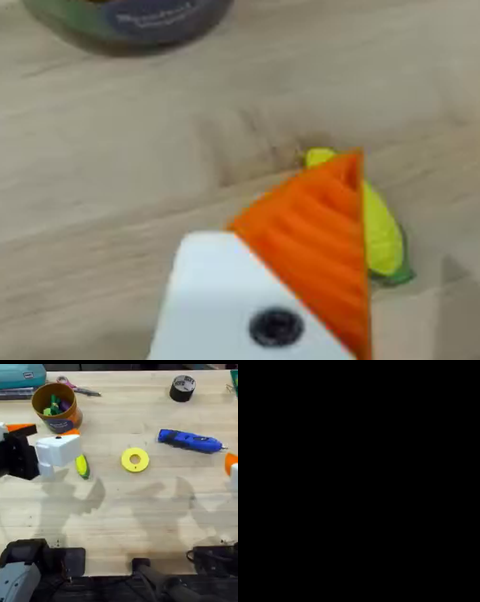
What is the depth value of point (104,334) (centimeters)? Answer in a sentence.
The distance from the camera to point (104,334) is 38.9 cm.

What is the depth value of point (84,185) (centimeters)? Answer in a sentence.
The distance from the camera to point (84,185) is 42.0 cm.

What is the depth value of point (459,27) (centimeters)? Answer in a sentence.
The distance from the camera to point (459,27) is 48.4 cm.

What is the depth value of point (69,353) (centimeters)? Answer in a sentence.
The distance from the camera to point (69,353) is 38.5 cm.

